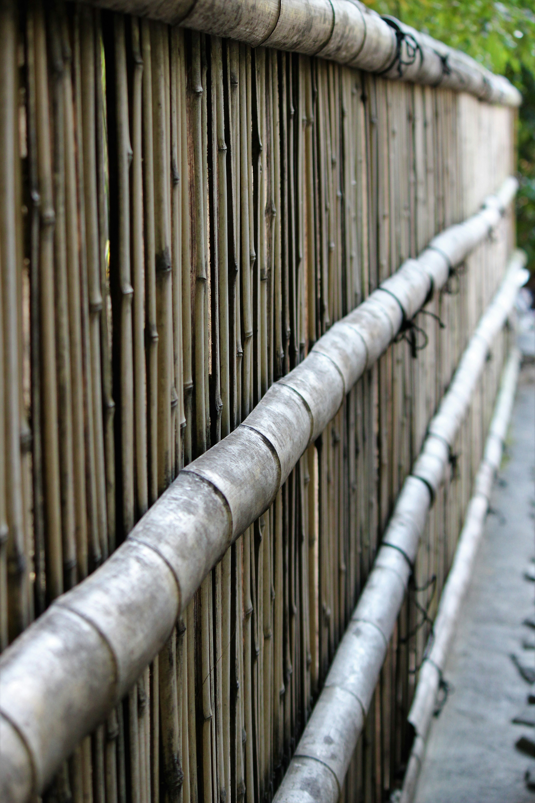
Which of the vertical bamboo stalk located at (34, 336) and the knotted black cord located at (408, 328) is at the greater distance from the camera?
knotted black cord
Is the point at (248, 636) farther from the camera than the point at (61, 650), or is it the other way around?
point at (248, 636)
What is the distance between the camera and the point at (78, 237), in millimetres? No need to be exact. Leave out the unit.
1141
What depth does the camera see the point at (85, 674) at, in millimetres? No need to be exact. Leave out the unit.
1087
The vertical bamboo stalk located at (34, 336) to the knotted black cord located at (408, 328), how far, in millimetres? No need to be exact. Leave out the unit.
1106
